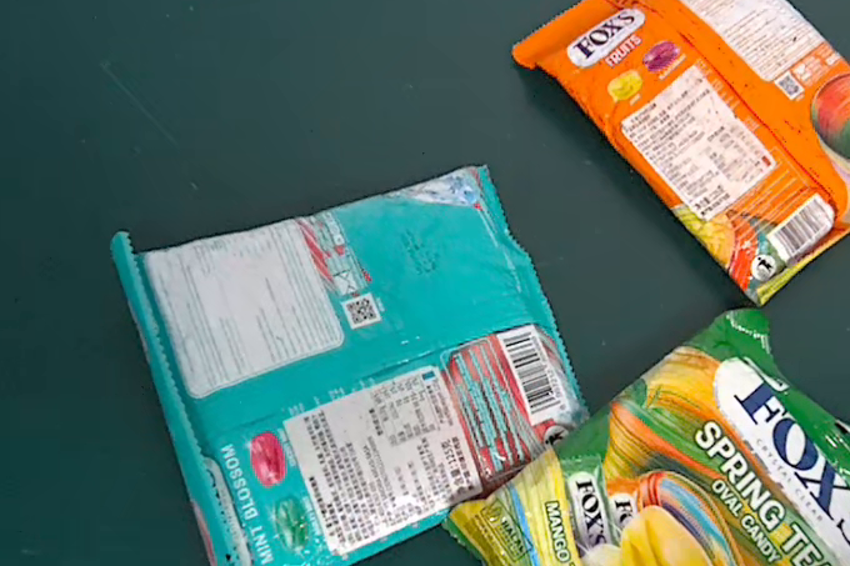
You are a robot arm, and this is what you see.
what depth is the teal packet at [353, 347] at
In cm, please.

30.9 cm

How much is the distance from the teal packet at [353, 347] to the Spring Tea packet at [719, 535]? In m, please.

0.151 m

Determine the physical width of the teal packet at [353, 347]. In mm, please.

148 mm

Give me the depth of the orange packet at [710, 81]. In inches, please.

15.2 in

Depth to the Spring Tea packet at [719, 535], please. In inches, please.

12.4 in

